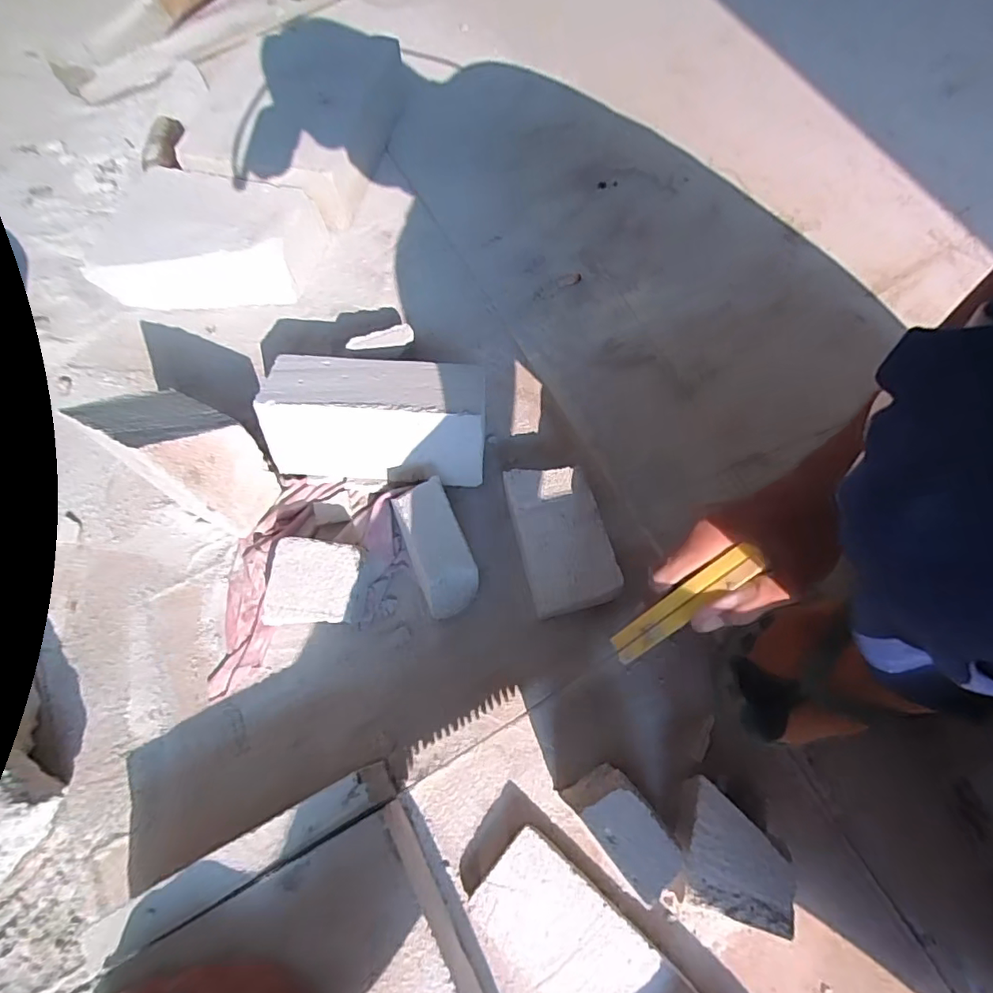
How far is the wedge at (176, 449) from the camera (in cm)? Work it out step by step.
Endpoints: (79, 403), (250, 530)
Actual size: about 18.2 cm
Apparent size = sqrt((250 - 79)^2 + (530 - 403)^2) = 213 px
Focal length: about 530 px
Depth = focal length * actual size / apparent size = 530 * 18.2 / 213 = 45.3 cm
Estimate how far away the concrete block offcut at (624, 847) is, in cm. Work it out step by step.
Endpoints: (581, 779), (680, 908)
Actual size: about 11.9 cm
Apparent size = sqrt((680 - 581)^2 + (908 - 779)^2) = 163 px
Depth = focal length * actual size / apparent size = 530 * 11.9 / 163 = 38.7 cm
